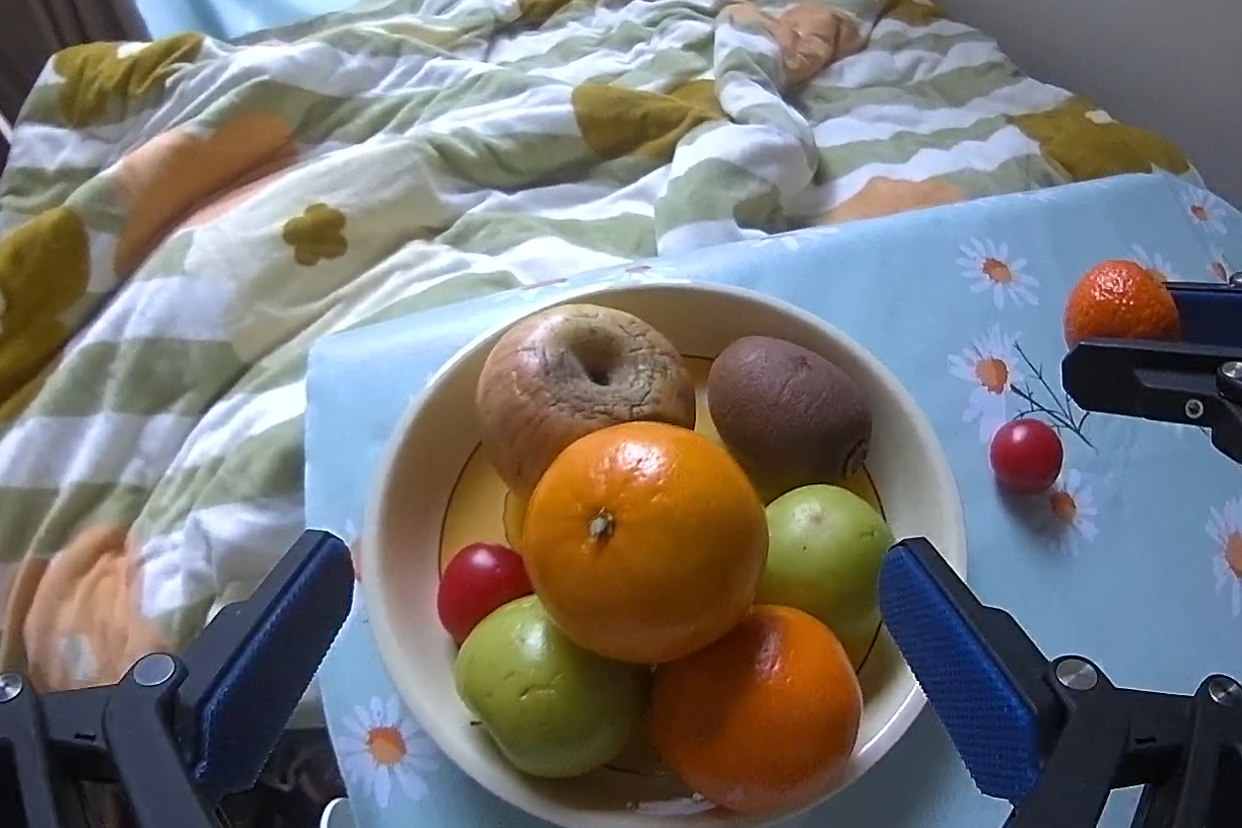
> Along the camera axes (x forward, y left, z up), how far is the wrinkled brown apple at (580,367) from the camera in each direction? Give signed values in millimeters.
(190, 11, -2)
